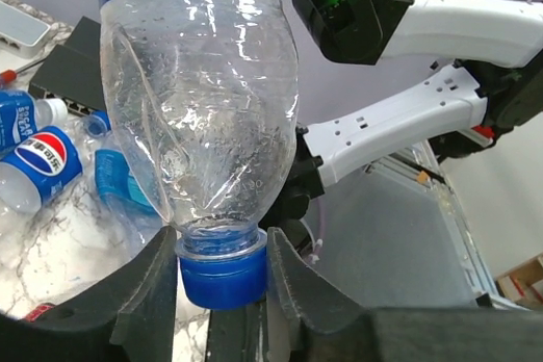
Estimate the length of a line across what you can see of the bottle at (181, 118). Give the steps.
Real size ~ 5.6 cm
Edges: (112, 123), (295, 112)
Size in the image = sqrt((295 - 112)**2 + (123 - 112)**2) = 183 px
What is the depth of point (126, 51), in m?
0.11
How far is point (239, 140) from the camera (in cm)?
11.7
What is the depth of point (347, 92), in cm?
77.1
